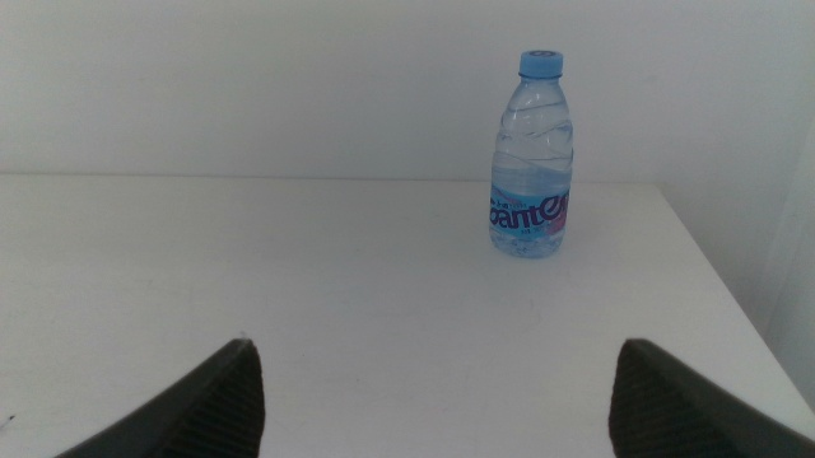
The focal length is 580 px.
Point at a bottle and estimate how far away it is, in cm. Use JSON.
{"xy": [532, 154], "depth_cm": 44.4}
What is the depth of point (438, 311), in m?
0.43
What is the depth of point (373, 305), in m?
0.43
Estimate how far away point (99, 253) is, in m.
0.51
